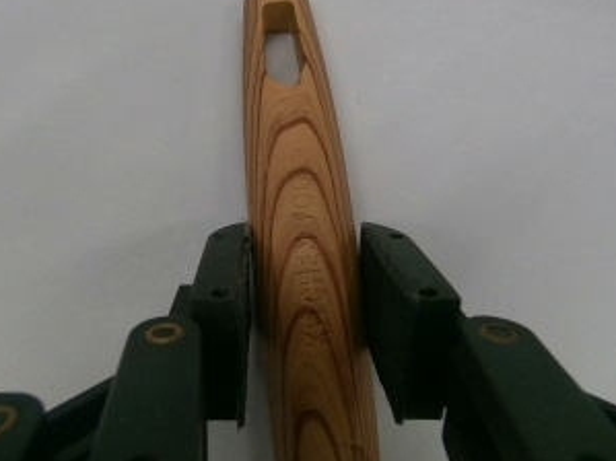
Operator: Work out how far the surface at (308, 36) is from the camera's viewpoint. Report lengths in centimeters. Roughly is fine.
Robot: 10
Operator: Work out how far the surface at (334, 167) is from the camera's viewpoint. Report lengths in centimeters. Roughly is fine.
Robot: 9
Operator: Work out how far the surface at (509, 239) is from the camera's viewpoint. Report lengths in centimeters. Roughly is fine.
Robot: 11
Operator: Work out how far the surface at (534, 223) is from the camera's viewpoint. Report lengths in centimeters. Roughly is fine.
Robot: 12
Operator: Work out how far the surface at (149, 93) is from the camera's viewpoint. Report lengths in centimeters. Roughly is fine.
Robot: 11
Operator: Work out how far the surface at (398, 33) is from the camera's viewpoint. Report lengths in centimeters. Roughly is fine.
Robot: 12
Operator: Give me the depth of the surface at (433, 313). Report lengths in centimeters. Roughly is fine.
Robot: 7
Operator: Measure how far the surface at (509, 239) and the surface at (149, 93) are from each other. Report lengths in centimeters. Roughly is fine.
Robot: 10
